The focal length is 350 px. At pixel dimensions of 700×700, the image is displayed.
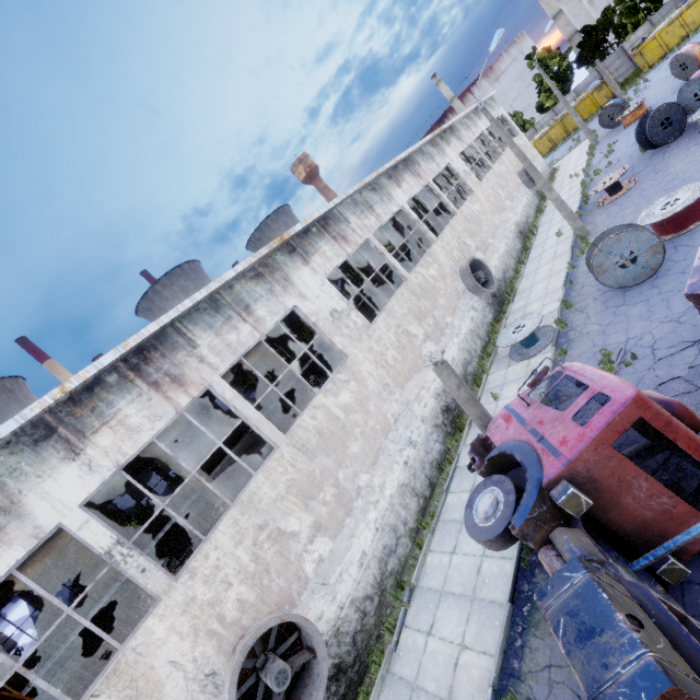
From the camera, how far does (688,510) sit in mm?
5520

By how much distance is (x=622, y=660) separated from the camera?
3330 millimetres

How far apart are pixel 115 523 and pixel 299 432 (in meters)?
26.0

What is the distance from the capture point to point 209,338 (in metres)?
10.1

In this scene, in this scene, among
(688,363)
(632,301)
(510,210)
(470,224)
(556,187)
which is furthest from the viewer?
(556,187)

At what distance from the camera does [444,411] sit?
1416 cm

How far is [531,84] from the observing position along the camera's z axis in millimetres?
71812

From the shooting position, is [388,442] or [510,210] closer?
[388,442]

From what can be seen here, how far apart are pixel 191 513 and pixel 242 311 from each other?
1931 cm

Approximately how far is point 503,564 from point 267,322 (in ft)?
30.3

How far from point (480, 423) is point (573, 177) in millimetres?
30439

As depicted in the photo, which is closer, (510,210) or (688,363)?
(688,363)

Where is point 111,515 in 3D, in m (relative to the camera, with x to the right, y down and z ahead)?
(-18.65, 12.93, 27.31)

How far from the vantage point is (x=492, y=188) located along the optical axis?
1019 inches

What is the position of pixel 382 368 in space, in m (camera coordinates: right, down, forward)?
(1.22, 0.68, 13.23)

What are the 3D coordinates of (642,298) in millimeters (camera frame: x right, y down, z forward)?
(9790, -1738, 11711)

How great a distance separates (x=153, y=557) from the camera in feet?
71.8

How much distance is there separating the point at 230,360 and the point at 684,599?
10.6m

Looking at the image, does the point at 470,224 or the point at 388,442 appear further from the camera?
the point at 470,224

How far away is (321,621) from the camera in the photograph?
8852 millimetres

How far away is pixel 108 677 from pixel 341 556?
5362mm

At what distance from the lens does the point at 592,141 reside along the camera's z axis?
31281 millimetres

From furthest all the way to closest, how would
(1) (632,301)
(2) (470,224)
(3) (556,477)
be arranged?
1. (2) (470,224)
2. (1) (632,301)
3. (3) (556,477)
